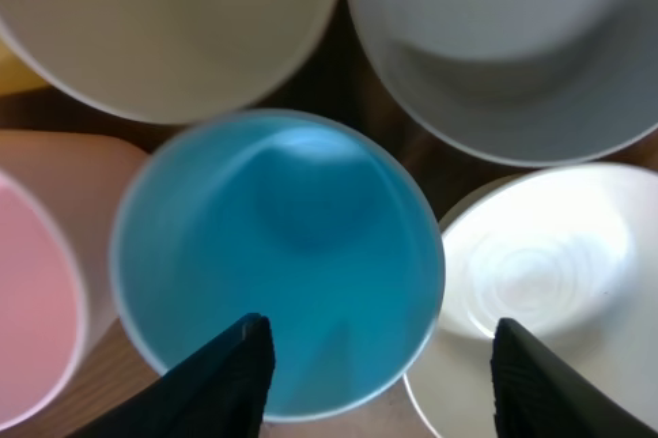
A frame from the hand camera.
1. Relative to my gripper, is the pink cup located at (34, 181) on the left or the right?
Left.
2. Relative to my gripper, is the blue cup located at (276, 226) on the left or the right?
Left.
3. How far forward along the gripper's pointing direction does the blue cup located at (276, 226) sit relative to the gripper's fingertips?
8.5cm.
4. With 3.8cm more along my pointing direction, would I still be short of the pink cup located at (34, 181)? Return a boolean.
False
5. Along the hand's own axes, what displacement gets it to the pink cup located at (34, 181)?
7.9cm to the left, 3.1cm up, 2.0cm forward.
